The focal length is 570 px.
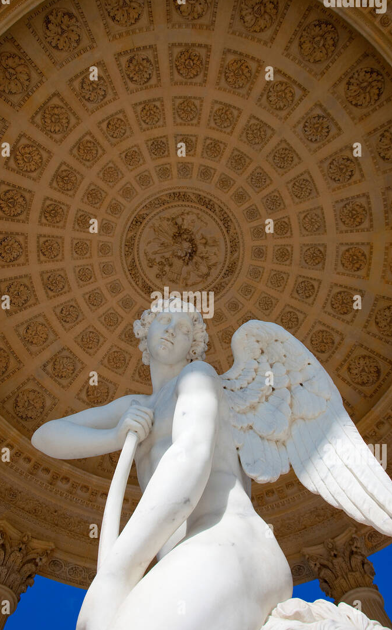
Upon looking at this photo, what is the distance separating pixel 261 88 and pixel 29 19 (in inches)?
264

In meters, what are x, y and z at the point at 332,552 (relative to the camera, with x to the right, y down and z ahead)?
(3.61, 6.29, 15.08)

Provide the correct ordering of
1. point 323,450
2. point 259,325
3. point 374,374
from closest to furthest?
point 323,450, point 259,325, point 374,374

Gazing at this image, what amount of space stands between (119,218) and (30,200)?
2975 mm

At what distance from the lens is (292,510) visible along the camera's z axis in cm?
1706

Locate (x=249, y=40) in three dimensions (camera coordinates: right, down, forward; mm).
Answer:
(1514, -7730, 16395)

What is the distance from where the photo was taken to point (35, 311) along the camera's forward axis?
1896 centimetres

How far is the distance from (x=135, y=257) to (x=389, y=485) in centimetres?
1645

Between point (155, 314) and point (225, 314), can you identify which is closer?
point (155, 314)

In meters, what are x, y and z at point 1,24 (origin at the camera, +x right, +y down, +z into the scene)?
(-4.82, -7.19, 14.27)

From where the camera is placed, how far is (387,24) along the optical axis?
1426 cm

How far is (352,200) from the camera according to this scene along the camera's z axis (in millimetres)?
17783

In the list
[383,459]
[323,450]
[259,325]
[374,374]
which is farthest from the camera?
[374,374]

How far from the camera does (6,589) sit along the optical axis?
43.4ft

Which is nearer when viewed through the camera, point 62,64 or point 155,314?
point 155,314

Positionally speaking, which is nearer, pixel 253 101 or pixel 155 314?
pixel 155 314

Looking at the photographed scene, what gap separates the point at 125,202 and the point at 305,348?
15.0 m

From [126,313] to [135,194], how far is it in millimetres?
4081

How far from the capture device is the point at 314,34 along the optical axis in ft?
52.3

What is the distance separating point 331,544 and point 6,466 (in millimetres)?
9582

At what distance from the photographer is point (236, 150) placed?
1843cm

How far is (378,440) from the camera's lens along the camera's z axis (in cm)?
1723

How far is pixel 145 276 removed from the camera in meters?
19.8
